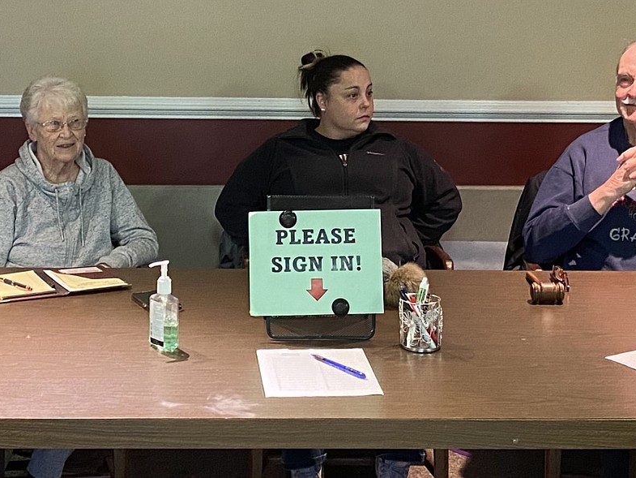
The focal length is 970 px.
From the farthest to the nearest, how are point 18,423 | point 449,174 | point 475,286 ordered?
point 449,174 → point 475,286 → point 18,423

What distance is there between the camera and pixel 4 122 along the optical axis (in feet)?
11.9

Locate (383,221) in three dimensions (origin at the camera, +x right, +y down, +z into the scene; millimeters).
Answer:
(209, -54, 3077)

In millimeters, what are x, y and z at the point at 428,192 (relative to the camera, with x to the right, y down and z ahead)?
(365, -153, 3194)

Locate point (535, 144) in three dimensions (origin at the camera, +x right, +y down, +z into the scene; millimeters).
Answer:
(834, -364, 3695)

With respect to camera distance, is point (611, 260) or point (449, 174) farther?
point (449, 174)

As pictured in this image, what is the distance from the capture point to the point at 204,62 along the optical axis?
3.61 metres

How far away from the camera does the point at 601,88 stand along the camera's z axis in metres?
3.65

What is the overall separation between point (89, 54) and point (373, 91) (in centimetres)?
105

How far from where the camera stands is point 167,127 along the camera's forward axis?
12.0ft

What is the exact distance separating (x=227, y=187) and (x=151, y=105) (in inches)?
23.7

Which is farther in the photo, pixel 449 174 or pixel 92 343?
pixel 449 174

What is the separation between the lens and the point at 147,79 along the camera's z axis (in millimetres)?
3611

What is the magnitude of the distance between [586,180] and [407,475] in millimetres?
960

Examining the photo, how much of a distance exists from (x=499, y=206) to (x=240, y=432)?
2317 mm

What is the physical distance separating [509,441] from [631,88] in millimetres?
1571

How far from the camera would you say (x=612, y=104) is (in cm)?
363

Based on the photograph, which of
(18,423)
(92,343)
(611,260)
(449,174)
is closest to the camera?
(18,423)

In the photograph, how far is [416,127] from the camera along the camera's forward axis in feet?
12.1

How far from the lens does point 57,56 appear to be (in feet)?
11.8

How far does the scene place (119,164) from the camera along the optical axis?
3.68m

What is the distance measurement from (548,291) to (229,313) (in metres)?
0.67

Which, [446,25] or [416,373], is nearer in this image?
[416,373]
